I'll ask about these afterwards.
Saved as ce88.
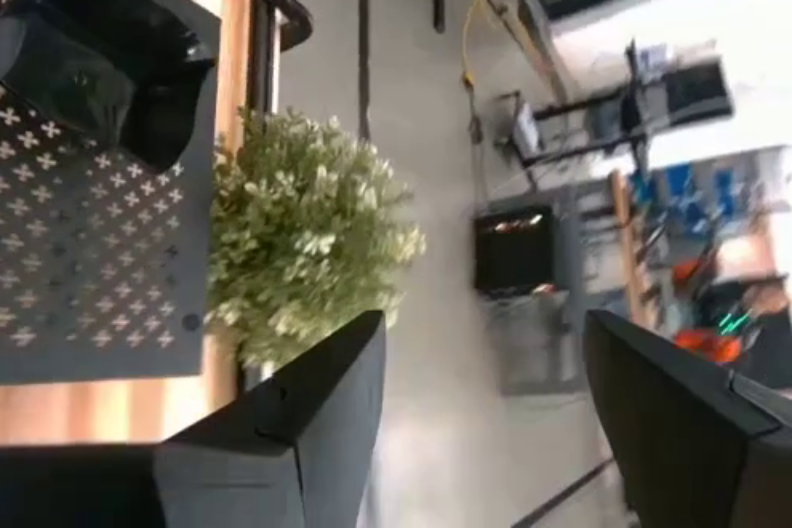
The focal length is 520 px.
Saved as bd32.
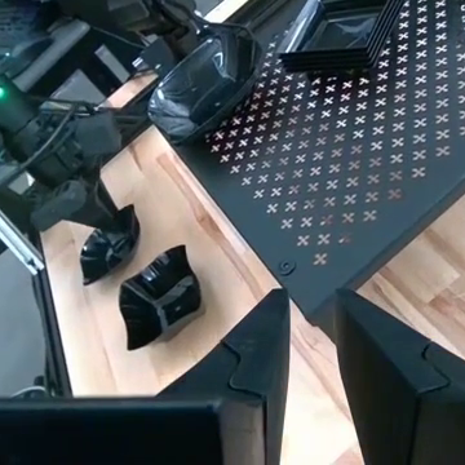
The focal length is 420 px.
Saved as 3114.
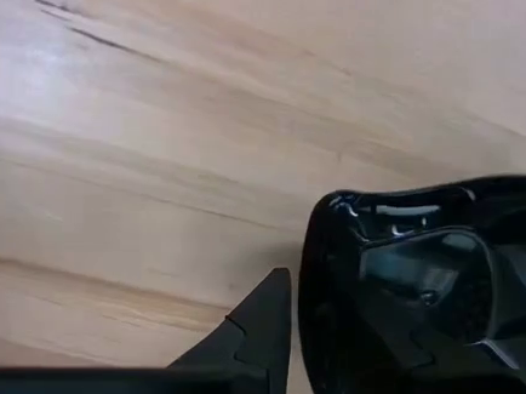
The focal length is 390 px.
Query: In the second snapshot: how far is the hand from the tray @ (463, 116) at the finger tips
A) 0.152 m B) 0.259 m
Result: A
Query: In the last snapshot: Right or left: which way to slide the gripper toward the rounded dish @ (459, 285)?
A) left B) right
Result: B
